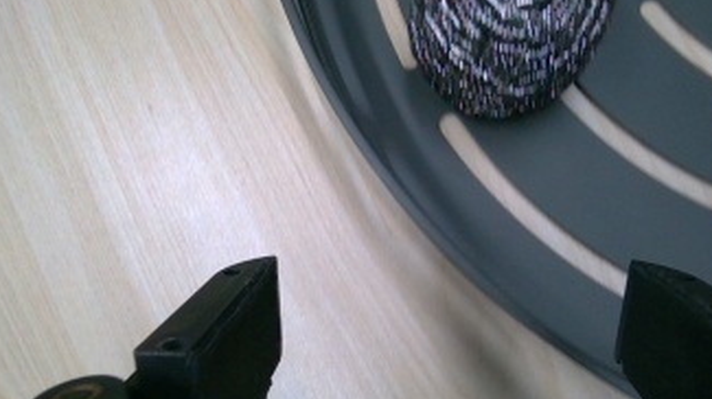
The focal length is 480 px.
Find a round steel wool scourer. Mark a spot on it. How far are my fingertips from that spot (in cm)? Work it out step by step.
Where the fingertips would meet: at (440, 277), depth ~ 11.2 cm
Round steel wool scourer: at (504, 40), depth ~ 13.0 cm
Ahead = object depth - fingertip depth = 13.0 - 11.2 = 1.8 cm
Right of the fingertips ~ 1.9 cm
Down from the fingertips ~ -6.4 cm
Distance = sqrt(ahead**2 + right**2 + down**2) = sqrt(1.8**2 + 1.9**2 + (-6.4)**2) = 6.9 cm
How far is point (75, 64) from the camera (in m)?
0.180
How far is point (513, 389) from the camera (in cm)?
16.3
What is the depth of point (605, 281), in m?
0.163
